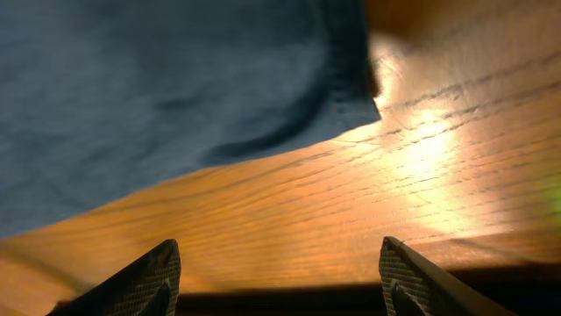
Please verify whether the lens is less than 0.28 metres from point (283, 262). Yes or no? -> Yes.
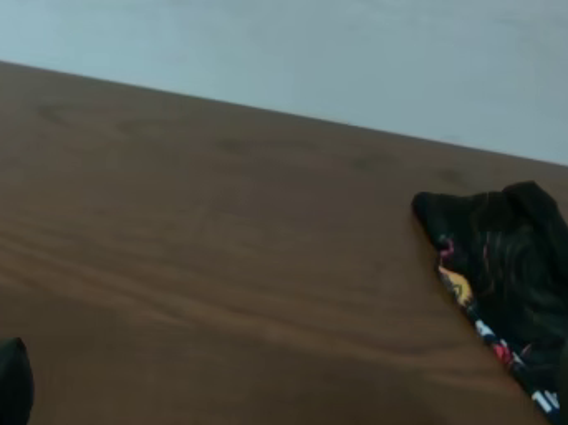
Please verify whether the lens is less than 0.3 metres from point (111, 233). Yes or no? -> No.
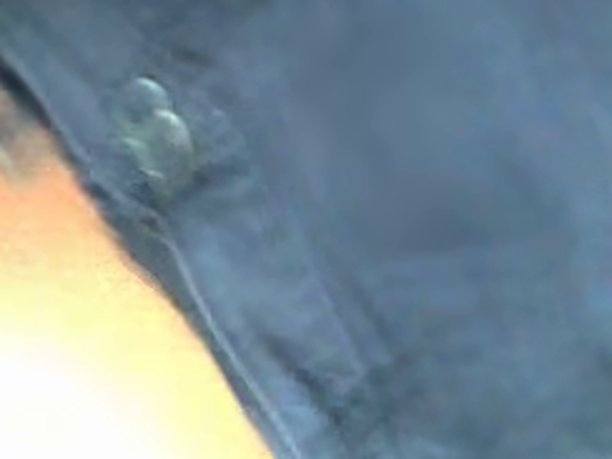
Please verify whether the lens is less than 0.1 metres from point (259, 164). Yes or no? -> No.
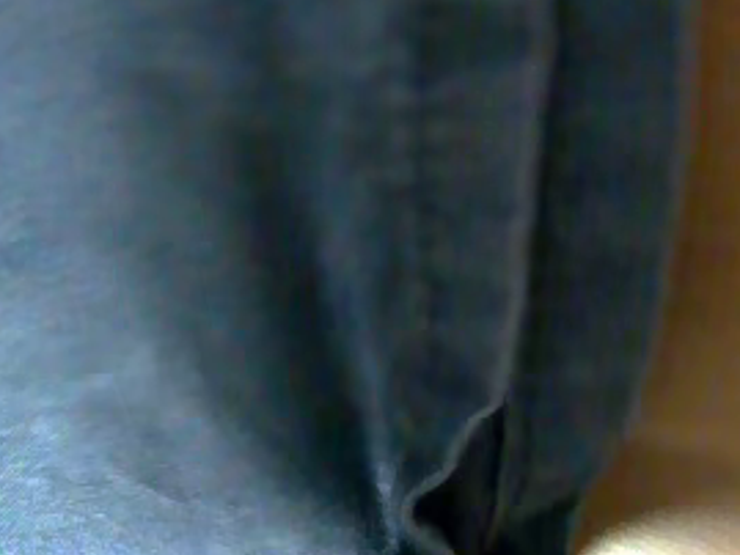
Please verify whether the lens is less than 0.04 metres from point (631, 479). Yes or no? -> No.
